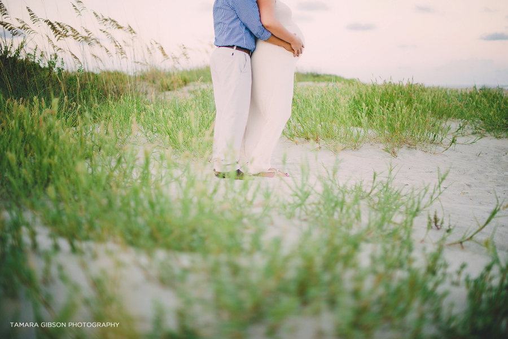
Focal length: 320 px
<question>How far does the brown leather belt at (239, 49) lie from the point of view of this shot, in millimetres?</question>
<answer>2368 mm, roughly.</answer>
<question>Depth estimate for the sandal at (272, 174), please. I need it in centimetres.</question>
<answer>About 261.5 cm.</answer>
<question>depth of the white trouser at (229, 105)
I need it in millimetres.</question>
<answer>Somewhere near 2396 mm.</answer>
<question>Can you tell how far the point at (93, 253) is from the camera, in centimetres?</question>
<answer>The point at (93, 253) sits about 134.7 cm away.</answer>
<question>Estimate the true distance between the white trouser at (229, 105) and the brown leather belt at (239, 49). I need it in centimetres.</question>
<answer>Roughly 41.6 cm.</answer>
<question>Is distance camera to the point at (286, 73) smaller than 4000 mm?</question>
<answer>Yes</answer>
